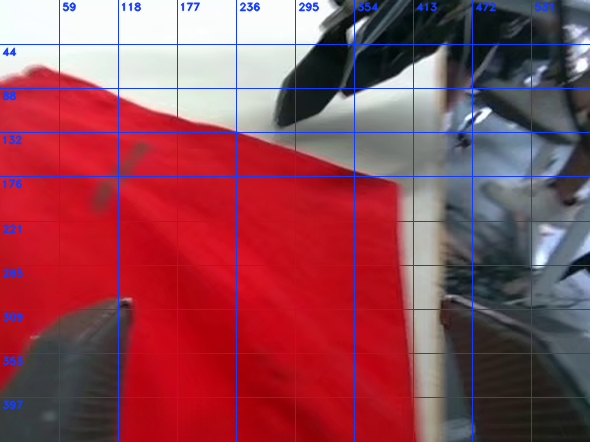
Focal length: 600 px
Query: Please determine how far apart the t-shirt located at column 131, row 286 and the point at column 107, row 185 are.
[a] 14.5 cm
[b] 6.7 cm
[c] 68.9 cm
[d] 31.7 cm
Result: b
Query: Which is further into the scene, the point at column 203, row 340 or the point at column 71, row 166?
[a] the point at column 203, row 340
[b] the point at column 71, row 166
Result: b
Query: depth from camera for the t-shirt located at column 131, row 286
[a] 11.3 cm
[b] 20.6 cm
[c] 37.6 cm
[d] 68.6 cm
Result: b
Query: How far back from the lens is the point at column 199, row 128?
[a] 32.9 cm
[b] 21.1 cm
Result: a
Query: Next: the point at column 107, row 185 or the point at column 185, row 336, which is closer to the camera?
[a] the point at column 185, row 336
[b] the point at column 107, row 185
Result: a
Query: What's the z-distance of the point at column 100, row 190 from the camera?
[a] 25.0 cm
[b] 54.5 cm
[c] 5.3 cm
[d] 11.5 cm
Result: a
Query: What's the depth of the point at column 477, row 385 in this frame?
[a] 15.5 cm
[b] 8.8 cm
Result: b
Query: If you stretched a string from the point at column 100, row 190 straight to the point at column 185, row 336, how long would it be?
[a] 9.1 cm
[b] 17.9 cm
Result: a
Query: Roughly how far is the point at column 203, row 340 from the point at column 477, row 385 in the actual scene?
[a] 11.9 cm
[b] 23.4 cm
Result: a
